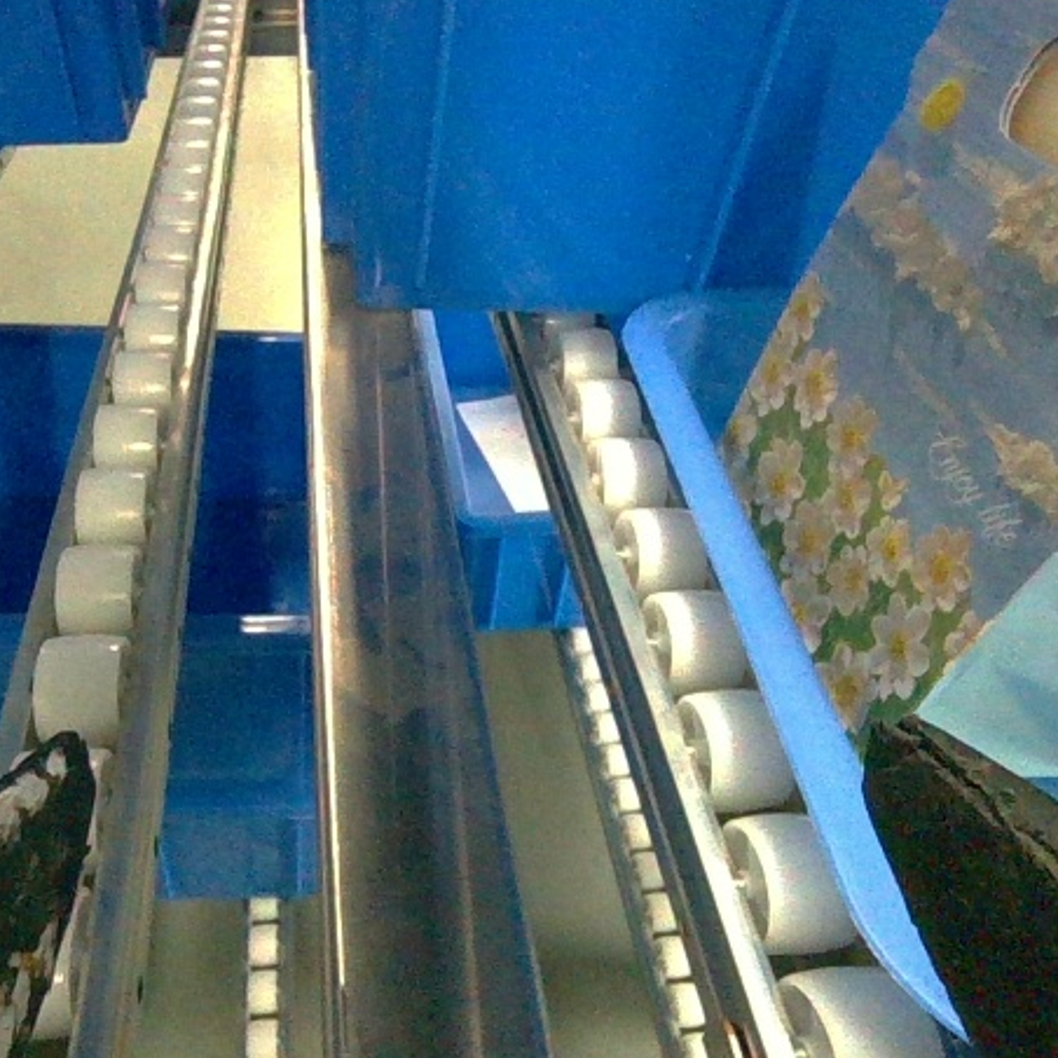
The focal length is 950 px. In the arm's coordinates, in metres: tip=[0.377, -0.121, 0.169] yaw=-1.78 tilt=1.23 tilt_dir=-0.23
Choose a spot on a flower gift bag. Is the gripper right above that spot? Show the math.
Flower gift bag: pixel (930, 438)
Where the gripper would land: (445, 997)
Offset right in the picture ≈ 0.108 m
Offset up in the picture ≈ 0.102 m
Picture right, in the arm's axes = (cos(yaw), sin(yaw)) = (cos(-1.78), sin(-1.78)) = (-0.208, -0.978)
Picture up, in the arm's axes = (-sin(yaw), cos(yaw)) = (0.978, -0.208)
Move = offset right × picture right + offset up × picture up = 0.108 × (-0.208, -0.978) + 0.102 × (0.978, -0.208) = (0.077, -0.127) m
New position = tip + move = (0.377, -0.121) + (0.077, -0.127) = (0.454, -0.248) m
Distance to move = √(0.077² + (-0.127)²) = 0.149 m
Lined up (within 0.02 m)? 0.149 ≥ 0.02, so no
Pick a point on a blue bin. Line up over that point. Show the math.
Blue bin: pixel (607, 139)
Where the gripper would land: (445, 997)
Offset right in the picture ≈ 0.060 m
Offset up in the picture ≈ 0.243 m
Picture right, in the arm's axes = (cos(yaw), sin(yaw)) = (cos(-1.78), sin(-1.78)) = (-0.208, -0.978)
Picture up, in the arm's axes = (-sin(yaw), cos(yaw)) = (0.978, -0.208)
Move = offset right × picture right + offset up × picture up = 0.060 × (-0.208, -0.978) + 0.243 × (0.978, -0.208) = (0.225, -0.109) m
New position = tip + move = (0.377, -0.121) + (0.225, -0.109) = (0.602, -0.230) m
Distance to move = √(0.225² + (-0.109)²) = 0.250 m
Lined up to begin with (within 0.02 m)? 0.250 ≥ 0.02, so no
